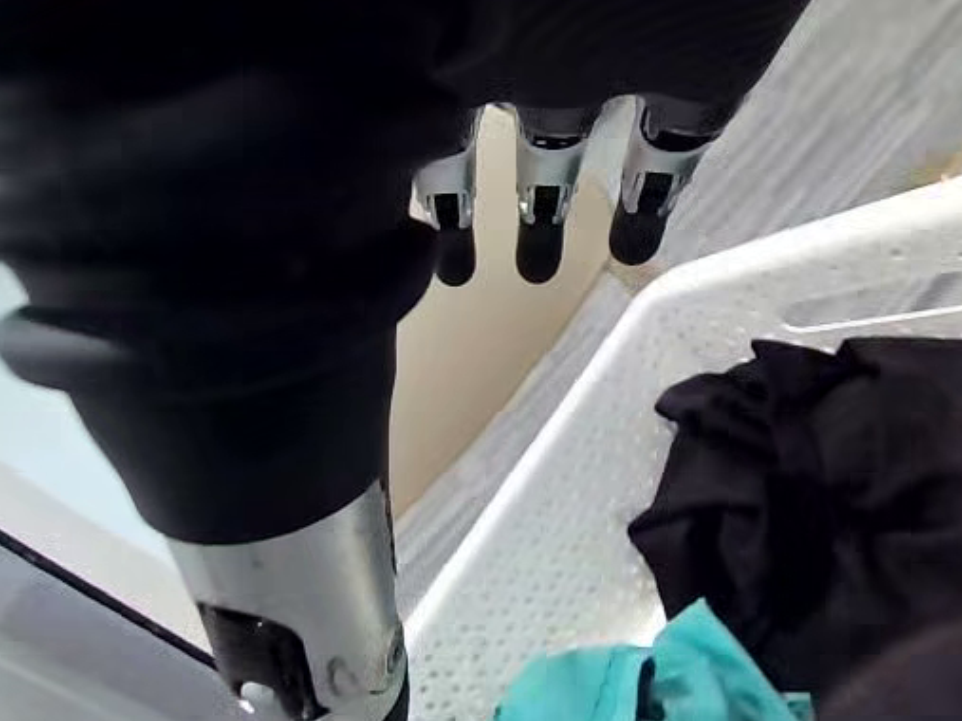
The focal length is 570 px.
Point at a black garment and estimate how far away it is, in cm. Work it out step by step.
Position in the image: (858, 496)
Opposite edges: (861, 340), (861, 661)
Size in the image = 661 - 340 = 321 px
True size ≈ 12.2 cm
Depth = focal length * true size / size in the image = 570 * 12.2 / 321 = 21.7 cm
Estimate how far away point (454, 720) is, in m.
0.285
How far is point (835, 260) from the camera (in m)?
0.231
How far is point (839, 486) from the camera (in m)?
0.220
